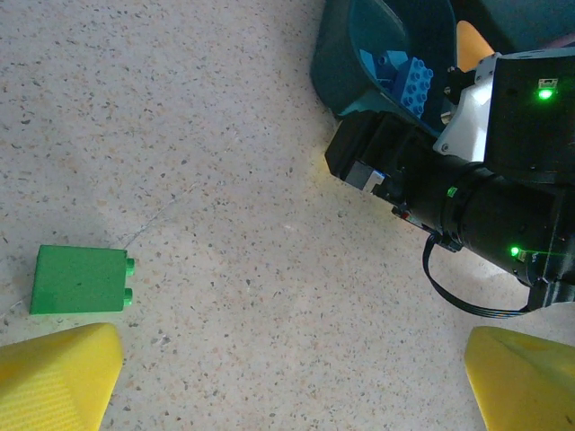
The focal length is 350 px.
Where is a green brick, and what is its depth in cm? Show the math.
Location: (79, 279)
Opposite edges: (80, 313), (84, 247)
Size in pixels = √((84 - 80)² + (313 - 247)²) = 66 px
Real size ≈ 3.1 cm
Depth = focal length · real size / size in pixels = 350 · 3.1 / 66 = 16.4 cm
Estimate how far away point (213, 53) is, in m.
0.283
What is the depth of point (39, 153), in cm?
19.5
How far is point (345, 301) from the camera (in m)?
0.304
